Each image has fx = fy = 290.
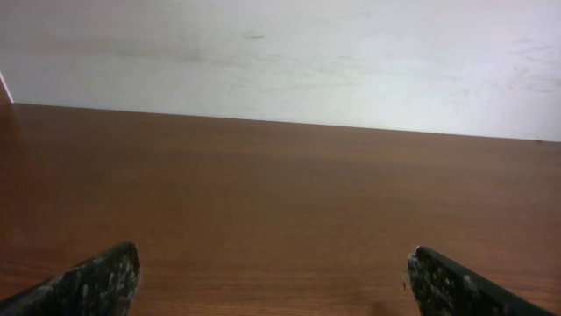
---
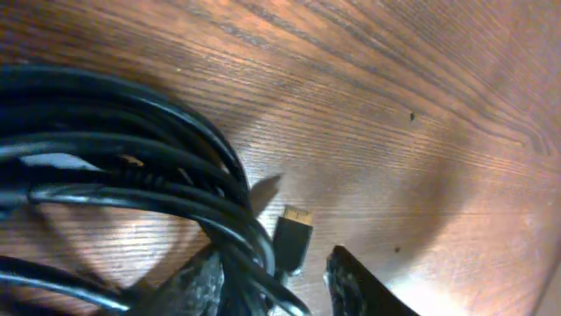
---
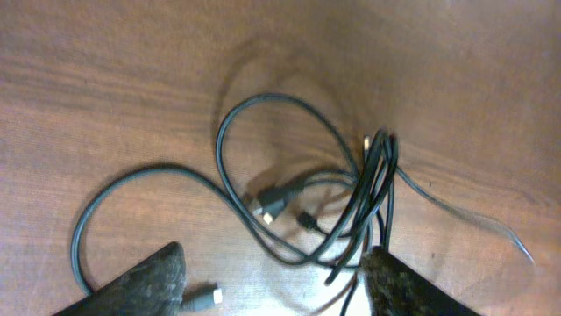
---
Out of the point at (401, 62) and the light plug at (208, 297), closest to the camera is the light plug at (208, 297).
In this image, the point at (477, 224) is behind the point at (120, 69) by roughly 19 centimetres.
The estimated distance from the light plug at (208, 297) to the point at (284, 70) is 22 centimetres.
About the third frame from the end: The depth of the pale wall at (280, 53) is 56 centimetres.
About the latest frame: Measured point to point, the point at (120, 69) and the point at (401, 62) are 29 centimetres apart.
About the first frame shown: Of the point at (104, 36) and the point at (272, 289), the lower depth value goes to the point at (272, 289).
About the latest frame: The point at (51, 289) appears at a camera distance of 21 centimetres.
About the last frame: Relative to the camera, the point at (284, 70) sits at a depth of 27 centimetres.
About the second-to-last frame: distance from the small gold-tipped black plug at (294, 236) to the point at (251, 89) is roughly 7 centimetres
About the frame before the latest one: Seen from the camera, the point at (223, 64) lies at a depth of 10 centimetres.
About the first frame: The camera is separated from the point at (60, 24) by 53 centimetres.
